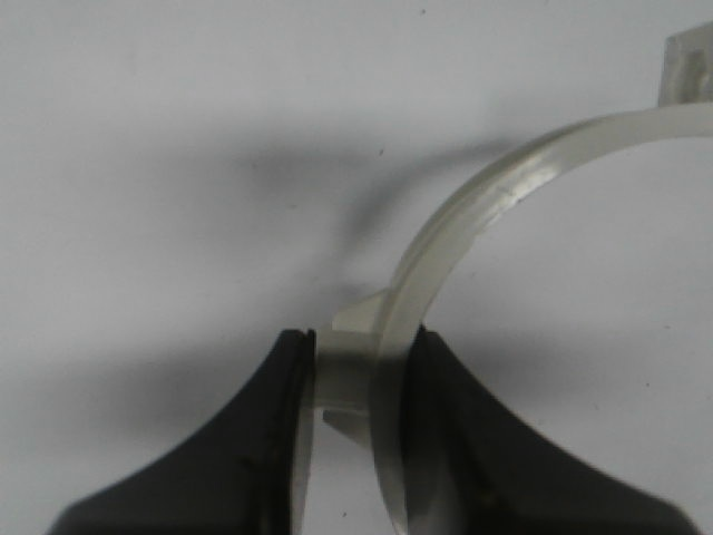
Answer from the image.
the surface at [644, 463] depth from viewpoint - 20.5 centimetres.
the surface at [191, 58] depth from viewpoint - 16.9 centimetres.
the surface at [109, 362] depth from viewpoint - 17.0 centimetres.
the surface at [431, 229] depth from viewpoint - 11.8 centimetres.
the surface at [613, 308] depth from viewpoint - 20.0 centimetres.
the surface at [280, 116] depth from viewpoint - 17.5 centimetres.
